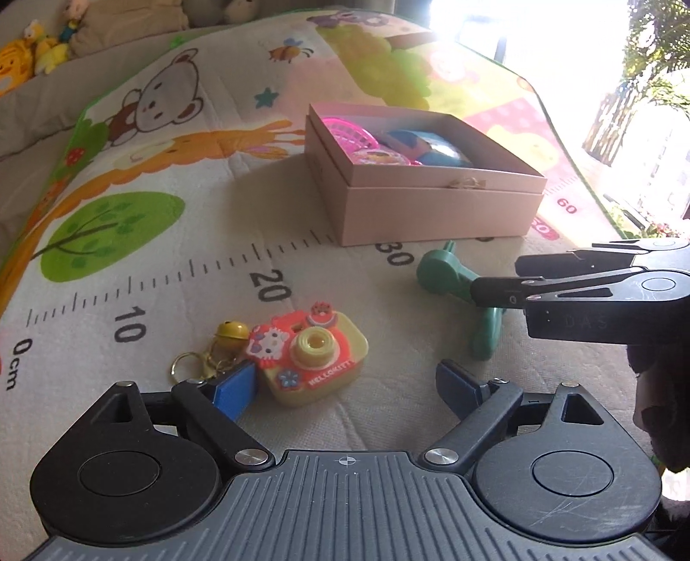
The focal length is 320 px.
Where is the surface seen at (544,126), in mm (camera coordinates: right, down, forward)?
(362, -288, 454)

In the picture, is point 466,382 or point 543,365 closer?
point 466,382

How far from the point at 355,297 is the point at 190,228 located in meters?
0.155

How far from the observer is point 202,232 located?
0.247m

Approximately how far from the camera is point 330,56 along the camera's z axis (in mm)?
482

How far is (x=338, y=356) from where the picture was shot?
142 mm

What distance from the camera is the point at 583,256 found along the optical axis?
17.5 cm

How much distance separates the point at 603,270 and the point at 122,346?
1.007 ft

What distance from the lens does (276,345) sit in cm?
14.5

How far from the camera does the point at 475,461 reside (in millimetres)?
63

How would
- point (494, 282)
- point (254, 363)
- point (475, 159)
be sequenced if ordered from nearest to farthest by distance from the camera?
point (254, 363)
point (494, 282)
point (475, 159)

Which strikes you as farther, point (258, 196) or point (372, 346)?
point (258, 196)

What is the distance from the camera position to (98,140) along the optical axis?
0.506 metres

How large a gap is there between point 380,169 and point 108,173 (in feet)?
1.192

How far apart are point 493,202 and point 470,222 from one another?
0.028 metres

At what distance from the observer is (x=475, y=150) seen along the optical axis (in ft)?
1.132

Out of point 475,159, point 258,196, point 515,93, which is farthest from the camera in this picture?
point 515,93

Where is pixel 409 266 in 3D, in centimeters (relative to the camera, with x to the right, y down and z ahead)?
(4.8, -1.4, 24.2)

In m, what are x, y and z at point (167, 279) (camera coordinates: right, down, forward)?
(-0.128, -0.004, 0.206)

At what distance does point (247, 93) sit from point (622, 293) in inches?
24.18

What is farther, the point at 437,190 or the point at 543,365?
the point at 437,190

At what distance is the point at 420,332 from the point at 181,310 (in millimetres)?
153

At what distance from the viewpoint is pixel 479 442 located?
0.065 metres
